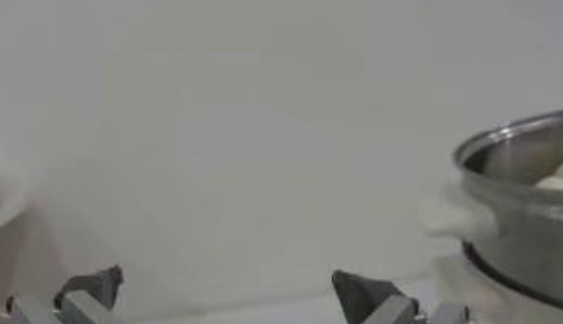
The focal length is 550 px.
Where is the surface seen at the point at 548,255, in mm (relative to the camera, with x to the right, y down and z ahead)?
(155, 54, 342)

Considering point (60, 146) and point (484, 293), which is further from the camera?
point (60, 146)

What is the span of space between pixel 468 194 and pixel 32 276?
1.894ft

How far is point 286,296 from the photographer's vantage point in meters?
0.715

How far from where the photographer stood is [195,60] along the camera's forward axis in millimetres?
660

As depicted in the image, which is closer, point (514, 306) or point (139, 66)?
point (514, 306)

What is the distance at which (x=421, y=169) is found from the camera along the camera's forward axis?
691mm

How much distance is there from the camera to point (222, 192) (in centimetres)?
69.1

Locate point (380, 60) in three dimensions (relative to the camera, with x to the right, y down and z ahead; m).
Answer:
(0.115, -0.121, 0.666)

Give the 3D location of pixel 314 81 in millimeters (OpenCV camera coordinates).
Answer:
(38, -97, 668)

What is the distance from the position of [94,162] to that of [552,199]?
0.528 m

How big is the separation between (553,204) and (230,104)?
41.4cm

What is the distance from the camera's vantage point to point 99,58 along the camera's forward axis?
25.83 inches

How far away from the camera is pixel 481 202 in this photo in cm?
38.9

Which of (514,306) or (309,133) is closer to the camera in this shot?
(514,306)

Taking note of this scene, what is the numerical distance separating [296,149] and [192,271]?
0.211 metres

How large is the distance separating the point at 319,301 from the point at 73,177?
0.353m

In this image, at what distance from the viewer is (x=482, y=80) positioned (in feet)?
2.208

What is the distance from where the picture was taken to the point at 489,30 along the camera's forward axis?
663mm

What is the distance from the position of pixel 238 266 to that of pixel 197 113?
20.6 centimetres

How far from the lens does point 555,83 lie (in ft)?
2.218
